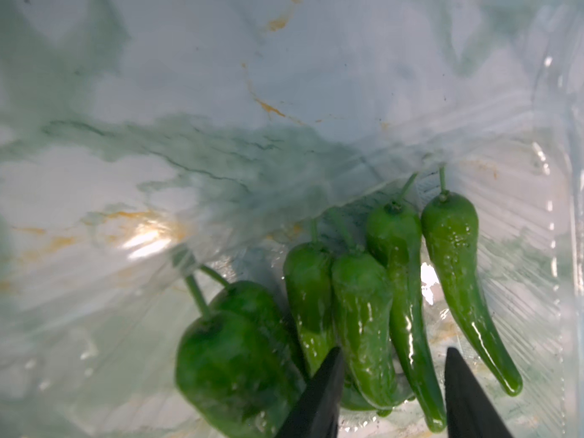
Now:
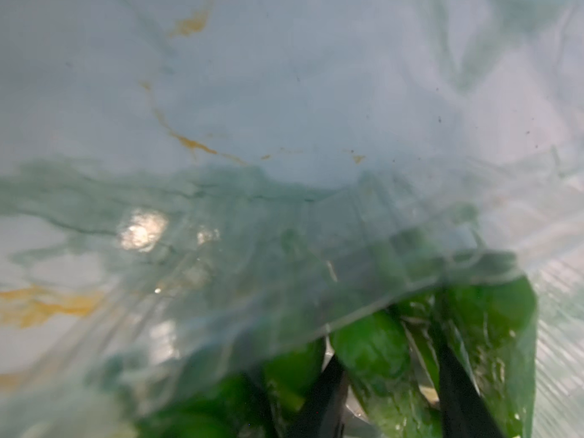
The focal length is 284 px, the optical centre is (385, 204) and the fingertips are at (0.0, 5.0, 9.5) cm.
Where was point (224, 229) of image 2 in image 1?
[283, 175]
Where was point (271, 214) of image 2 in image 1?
[319, 166]
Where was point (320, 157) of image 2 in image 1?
[357, 123]
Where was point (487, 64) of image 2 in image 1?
[480, 57]
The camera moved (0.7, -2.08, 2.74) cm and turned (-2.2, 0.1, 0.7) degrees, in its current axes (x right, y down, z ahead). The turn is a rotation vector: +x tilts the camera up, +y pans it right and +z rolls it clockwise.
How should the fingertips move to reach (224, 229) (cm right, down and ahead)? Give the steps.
In image 1: (283, 175)
Lens distortion: small
Without the rotation = (283, 175) rotated by (2.2, -0.1, -0.7) degrees = (282, 165)
Shift in y = 165 - 229 = -64 px
Pixels from centre = 165 - 204 = -39 px
Depth = (focal length × move down - pixels from centre × move ahead) / shift = (284 × (-2.08) - (-39) × 2.74) / (-64) = (-590.72 - (-106.86)) / (-64) = -483.86 / (-64) = 7.6 cm
Right of the camera = (x - centre x) × depth / focal length = (224 - 385) × 7.6 / 284 = -4.3 cm
Down from the camera = (y - centre y) × depth / focal length = (229 - 204) × 7.6 / 284 = 0.7 cm
Offset = (right, down, depth) - fingertips = (-4.3, 0.7, 7.6) - (0.0, 5.0, 9.5) = (-4.3, -4.3, -1.9) cm
Would closing now pinch that exact spot? no
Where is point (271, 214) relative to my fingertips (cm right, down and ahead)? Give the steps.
In image 1: (319, 166)
Lens distortion: small
Without the rotation = (319, 166) rotated by (2.2, -0.1, -0.7) degrees = (318, 156)
Shift in y = 156 - 214 = -58 px
Pixels from centre = 156 - 204 = -48 px
Depth = (focal length × move down - pixels from centre × move ahead) / shift = (284 × (-2.08) - (-48) × 2.74) / (-58) = (-590.72 - (-131.52)) / (-58) = -459.2 / (-58) = 7.9 cm
Right of the camera = (x - centre x) × depth / focal length = (271 - 385) × 7.9 / 284 = -3.2 cm
Down from the camera = (y - centre y) × depth / focal length = (214 - 204) × 7.9 / 284 = 0.3 cm
Offset = (right, down, depth) - fingertips = (-3.2, 0.3, 7.9) - (0.0, 5.0, 9.5) = (-3.2, -4.7, -1.6) cm
Would closing now pinch that exact spot? no
